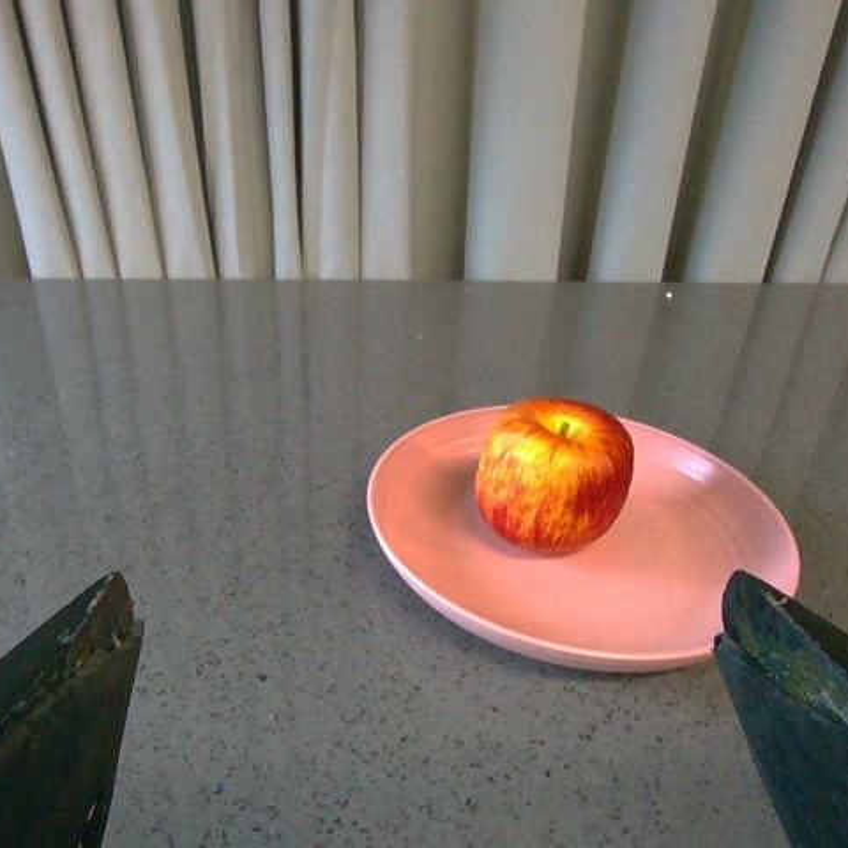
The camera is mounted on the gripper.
The apple: how wide?
2.6 inches
